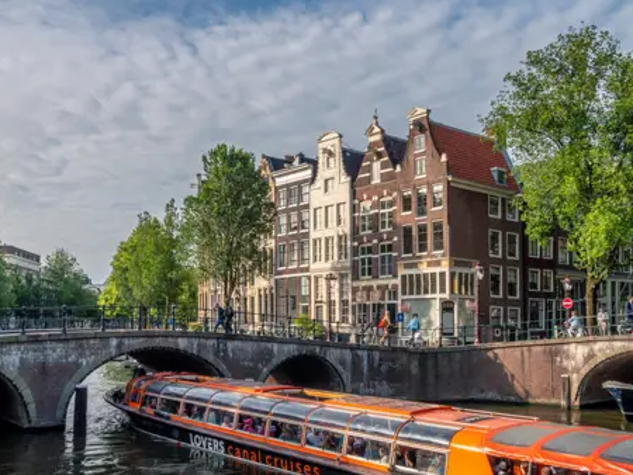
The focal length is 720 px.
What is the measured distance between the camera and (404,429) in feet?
62.0

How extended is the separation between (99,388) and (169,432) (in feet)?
64.2

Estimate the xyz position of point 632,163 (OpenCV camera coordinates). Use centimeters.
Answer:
(1668, -388, 3891)

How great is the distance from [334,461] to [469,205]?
101 feet

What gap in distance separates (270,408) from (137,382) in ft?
29.9

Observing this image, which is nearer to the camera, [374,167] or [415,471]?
[415,471]

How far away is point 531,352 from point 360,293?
51.6 ft

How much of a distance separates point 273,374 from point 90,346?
49.5 ft

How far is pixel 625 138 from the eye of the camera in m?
39.1

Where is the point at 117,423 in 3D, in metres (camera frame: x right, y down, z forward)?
(-8.63, 8.08, 30.84)

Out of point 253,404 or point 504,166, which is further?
point 504,166

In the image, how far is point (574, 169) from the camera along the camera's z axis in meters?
39.3

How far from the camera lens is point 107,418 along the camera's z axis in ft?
106

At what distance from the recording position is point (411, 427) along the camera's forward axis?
1882cm

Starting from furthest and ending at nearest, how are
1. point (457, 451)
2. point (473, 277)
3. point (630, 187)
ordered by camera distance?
point (473, 277) > point (630, 187) > point (457, 451)

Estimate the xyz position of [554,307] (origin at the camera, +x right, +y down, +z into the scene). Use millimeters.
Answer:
(17234, 5062, 52740)

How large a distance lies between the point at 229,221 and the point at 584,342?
2554 centimetres

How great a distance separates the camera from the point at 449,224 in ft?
153

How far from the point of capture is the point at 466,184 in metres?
47.6

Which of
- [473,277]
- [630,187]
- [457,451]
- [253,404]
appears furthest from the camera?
[473,277]

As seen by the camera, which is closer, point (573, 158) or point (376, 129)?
point (573, 158)

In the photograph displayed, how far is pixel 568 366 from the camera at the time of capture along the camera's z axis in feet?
124

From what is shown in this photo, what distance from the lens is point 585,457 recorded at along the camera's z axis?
595 inches
